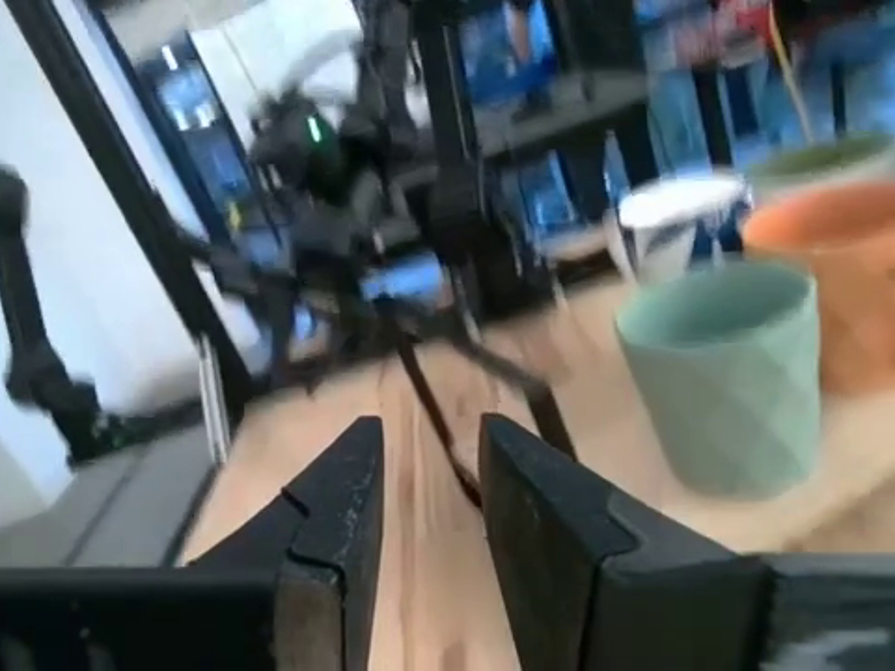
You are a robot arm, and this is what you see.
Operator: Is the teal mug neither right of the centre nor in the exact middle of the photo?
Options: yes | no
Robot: no
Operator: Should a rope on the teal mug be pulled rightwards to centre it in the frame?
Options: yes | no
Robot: no
